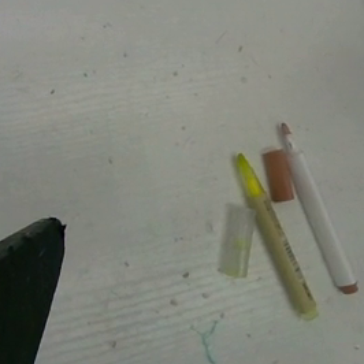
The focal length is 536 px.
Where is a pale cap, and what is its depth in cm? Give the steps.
Position in the image: (238, 241)
Edges: (230, 277), (242, 206)
Apparent size = sqrt((242 - 230)**2 + (277 - 206)**2) = 72 px
True size ~ 4.1 cm
Depth = focal length * true size / apparent size = 536 * 4.1 / 72 = 30.5 cm
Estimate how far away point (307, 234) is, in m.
0.325
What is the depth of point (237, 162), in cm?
30.9
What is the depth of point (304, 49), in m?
0.338
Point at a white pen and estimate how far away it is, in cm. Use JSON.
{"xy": [318, 219], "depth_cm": 32.4}
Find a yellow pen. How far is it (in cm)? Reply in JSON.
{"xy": [278, 241], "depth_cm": 30.8}
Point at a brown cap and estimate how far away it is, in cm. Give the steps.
Position in the image: (278, 174)
Edges: (272, 147), (283, 201)
Apparent size = sqrt((283 - 272)**2 + (201 - 147)**2) = 55 px
True size ~ 3.2 cm
Depth = focal length * true size / apparent size = 536 * 3.2 / 55 = 31.2 cm
